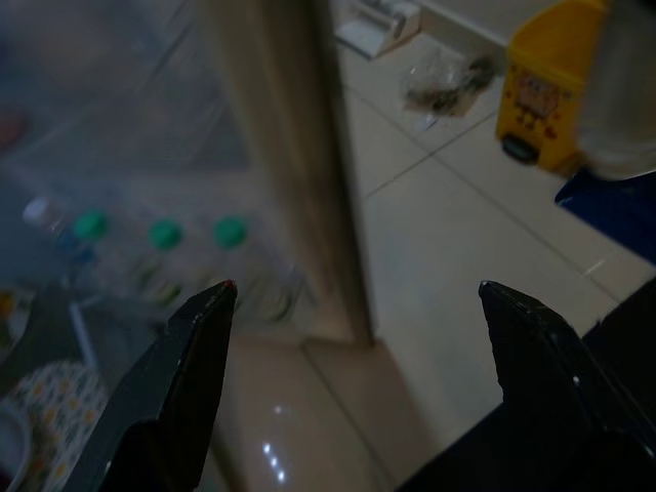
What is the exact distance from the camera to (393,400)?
84.5 centimetres

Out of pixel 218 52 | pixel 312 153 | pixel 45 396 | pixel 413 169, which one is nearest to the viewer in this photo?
pixel 218 52

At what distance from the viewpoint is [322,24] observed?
0.935 feet

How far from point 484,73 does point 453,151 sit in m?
0.30

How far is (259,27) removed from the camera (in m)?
0.26

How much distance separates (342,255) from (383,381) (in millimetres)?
443

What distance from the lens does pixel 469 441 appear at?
783 mm

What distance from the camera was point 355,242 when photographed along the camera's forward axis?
0.52 m

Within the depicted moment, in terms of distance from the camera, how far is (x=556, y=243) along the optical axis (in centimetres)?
94.7

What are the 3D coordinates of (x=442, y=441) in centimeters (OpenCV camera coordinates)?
(22.5, 38.1, 79.6)

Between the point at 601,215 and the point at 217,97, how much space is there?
983 mm

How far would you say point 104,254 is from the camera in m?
0.47

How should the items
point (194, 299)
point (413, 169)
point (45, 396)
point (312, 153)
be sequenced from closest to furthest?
point (194, 299)
point (312, 153)
point (45, 396)
point (413, 169)

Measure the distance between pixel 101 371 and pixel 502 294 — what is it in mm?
698

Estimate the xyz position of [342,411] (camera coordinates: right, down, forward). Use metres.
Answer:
(0.031, 0.343, 0.849)

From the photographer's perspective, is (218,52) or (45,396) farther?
(45,396)

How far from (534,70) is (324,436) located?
90.4 centimetres

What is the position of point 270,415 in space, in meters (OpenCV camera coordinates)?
(-0.122, 0.358, 0.864)

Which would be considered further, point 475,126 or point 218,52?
point 475,126

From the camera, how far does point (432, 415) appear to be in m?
0.82

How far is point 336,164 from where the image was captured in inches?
15.51

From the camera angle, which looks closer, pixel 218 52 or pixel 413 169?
pixel 218 52

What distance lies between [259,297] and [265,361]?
46.7 centimetres
